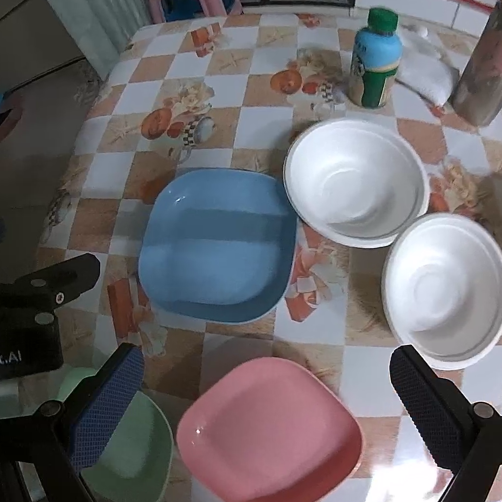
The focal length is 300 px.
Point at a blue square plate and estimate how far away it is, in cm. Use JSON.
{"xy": [219, 245], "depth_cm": 27.5}
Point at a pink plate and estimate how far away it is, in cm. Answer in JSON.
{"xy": [270, 437], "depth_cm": 22.9}
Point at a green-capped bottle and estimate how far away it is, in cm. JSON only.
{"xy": [375, 60], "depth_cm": 23.0}
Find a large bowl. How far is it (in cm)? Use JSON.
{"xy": [356, 180], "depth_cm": 27.9}
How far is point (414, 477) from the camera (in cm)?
20.1
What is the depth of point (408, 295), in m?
0.25
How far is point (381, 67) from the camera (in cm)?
23.7
